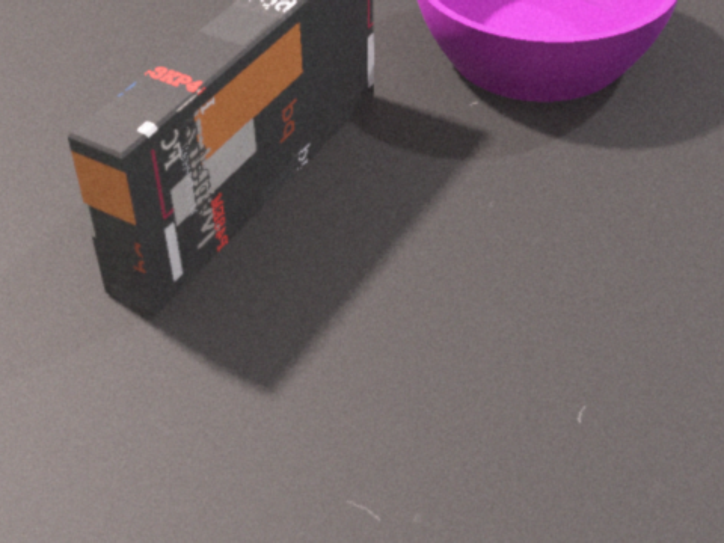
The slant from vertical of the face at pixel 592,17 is 90 degrees.
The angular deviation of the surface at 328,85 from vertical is 0 degrees.
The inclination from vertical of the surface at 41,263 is 90 degrees.
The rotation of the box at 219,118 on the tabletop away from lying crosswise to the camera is 59 degrees.
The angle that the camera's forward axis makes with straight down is 46 degrees.
